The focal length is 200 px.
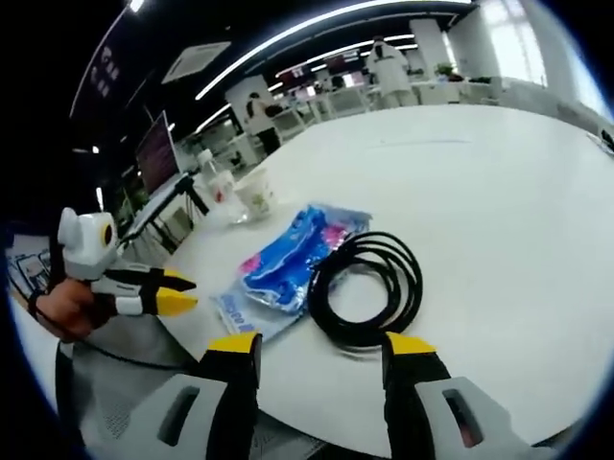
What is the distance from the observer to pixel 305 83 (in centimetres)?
279.0

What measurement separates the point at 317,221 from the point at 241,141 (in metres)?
4.00

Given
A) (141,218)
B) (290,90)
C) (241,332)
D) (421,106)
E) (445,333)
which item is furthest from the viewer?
(290,90)

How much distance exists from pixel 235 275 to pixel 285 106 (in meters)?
2.71

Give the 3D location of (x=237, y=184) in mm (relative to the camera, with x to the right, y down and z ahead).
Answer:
(-159, -110, 382)

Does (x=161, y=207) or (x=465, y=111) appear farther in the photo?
(x=465, y=111)

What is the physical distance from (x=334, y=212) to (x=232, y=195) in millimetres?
243

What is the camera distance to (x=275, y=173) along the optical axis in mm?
596

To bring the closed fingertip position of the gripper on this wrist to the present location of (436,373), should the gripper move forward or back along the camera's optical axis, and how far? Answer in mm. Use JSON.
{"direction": "back", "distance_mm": 75}

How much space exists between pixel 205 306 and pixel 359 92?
105.80 inches

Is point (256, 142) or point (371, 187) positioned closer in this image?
point (371, 187)

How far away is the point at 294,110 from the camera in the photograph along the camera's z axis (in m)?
2.28

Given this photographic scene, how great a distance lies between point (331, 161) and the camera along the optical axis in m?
0.50

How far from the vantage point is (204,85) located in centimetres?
310.0

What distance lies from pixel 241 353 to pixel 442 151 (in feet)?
1.56

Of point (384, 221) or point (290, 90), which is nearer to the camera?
point (384, 221)

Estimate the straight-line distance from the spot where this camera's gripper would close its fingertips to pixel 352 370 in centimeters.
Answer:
6.2

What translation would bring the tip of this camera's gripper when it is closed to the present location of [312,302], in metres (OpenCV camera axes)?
(-0.015, 0.005, 0.059)

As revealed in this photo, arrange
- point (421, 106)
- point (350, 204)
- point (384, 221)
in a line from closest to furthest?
1. point (384, 221)
2. point (350, 204)
3. point (421, 106)

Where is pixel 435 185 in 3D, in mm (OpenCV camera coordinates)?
(192, -86, 279)

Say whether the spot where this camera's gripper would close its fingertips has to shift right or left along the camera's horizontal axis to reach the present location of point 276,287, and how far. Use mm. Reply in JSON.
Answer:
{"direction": "left", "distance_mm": 54}

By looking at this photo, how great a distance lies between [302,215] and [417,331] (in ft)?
0.71

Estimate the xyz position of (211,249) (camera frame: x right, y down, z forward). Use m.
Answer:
(-0.225, 0.024, 0.398)

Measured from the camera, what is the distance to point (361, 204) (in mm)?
312

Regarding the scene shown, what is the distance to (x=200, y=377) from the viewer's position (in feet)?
0.19

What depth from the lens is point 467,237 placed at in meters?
0.19

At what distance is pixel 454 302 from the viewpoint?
0.488ft
